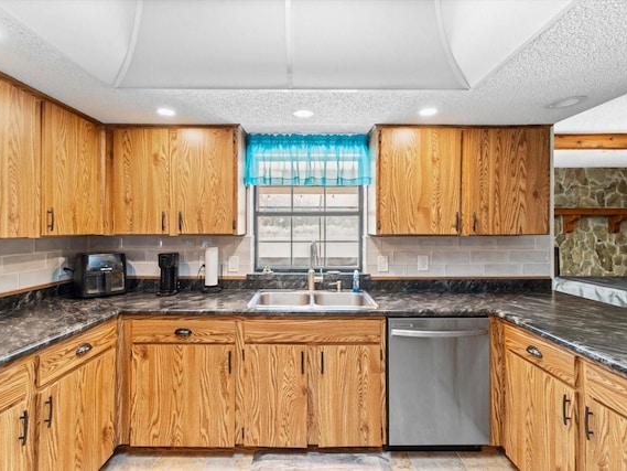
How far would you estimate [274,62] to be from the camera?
188 centimetres

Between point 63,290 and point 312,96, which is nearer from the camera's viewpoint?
point 312,96

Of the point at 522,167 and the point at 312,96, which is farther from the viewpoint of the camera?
the point at 522,167

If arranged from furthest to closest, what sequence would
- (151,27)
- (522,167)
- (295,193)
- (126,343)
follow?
(295,193), (522,167), (126,343), (151,27)

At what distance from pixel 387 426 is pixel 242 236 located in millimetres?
1646

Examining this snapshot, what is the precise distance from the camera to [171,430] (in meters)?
2.23

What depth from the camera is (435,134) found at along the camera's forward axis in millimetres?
2636

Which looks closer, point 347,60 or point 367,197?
point 347,60

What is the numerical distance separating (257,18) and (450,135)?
1.50 m

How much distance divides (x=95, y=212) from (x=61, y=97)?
2.45ft

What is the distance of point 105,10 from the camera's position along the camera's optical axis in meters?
1.66

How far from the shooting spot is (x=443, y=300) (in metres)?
2.54

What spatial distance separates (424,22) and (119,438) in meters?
2.80

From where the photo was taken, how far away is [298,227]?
3.19m

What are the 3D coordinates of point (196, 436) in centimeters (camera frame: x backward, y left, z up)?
(-223, 69, -118)

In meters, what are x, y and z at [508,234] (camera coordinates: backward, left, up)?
(-2.65, -1.35, 0.01)

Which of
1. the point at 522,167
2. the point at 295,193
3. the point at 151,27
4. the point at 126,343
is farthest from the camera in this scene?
the point at 295,193

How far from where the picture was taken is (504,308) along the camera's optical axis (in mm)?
2280

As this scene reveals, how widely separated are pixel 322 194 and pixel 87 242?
6.12 feet

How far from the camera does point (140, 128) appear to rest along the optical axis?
2.64 metres

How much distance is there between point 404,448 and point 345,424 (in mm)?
391

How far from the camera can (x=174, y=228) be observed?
2.66 m

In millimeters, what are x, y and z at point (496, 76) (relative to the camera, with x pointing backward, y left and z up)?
(-1828, -875, 759)
